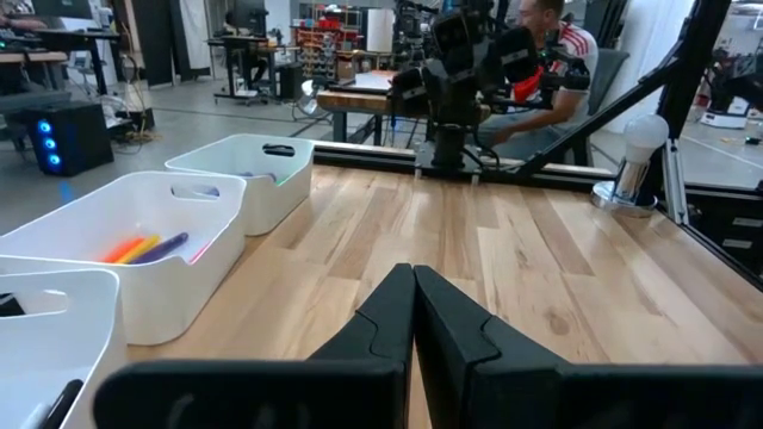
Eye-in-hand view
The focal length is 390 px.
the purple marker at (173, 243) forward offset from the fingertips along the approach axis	31cm
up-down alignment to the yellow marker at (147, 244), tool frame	down: 12cm
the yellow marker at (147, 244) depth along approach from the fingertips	30cm
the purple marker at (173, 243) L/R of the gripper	left
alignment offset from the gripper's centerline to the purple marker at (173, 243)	left: 25cm, then down: 12cm
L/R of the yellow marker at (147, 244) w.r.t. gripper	left
